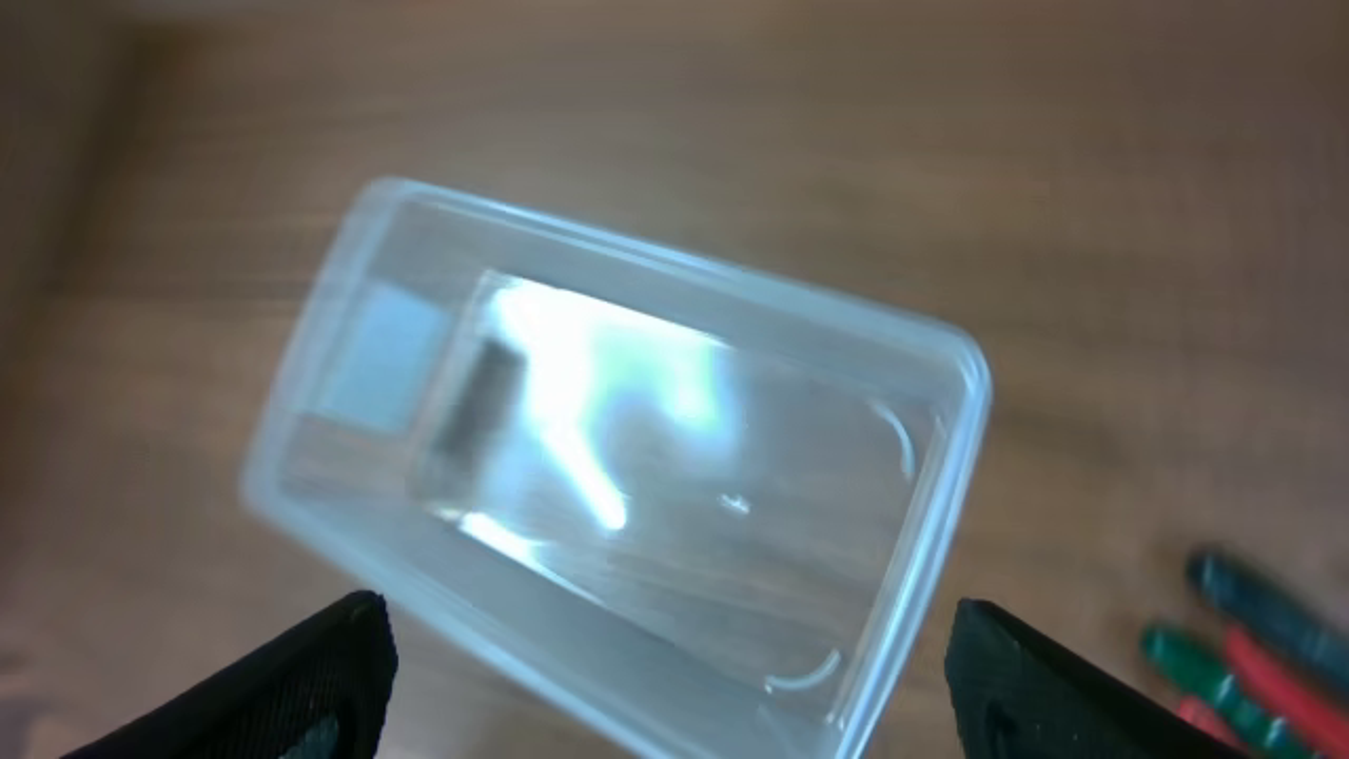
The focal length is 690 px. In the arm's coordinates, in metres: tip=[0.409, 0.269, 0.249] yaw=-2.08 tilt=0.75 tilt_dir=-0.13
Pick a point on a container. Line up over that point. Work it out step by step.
Container: pixel (620, 443)
Where the gripper would land: (845, 579)
Gap right in the picture ~ -0.120 m
Gap up in the picture ~ 0.072 m
Picture right, in the arm's axes = (cos(yaw), sin(yaw)) = (cos(-2.08), sin(-2.08)) = (-0.487, -0.873)
Picture up, in the arm's axes = (-sin(yaw), cos(yaw)) = (0.873, -0.487)
Move = gap right * picture right + gap up * picture up = -0.120 * (-0.487, -0.873) + 0.072 * (0.873, -0.487) = (0.121, 0.070) m
Goal = tip + move = (0.409, 0.269) + (0.121, 0.070) = (0.530, 0.339) m
Length of the move = sqrt(0.121**2 + 0.070**2) = 0.140 m
Lined up before the move (within 0.02 m)? 0.140 >= 0.02, so no
